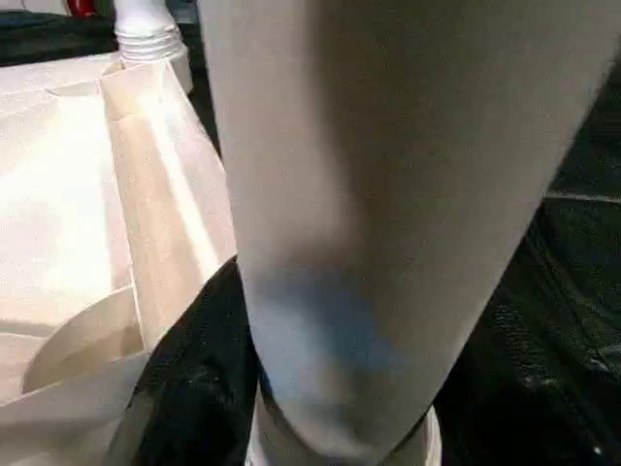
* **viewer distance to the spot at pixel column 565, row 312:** 0.202 m.
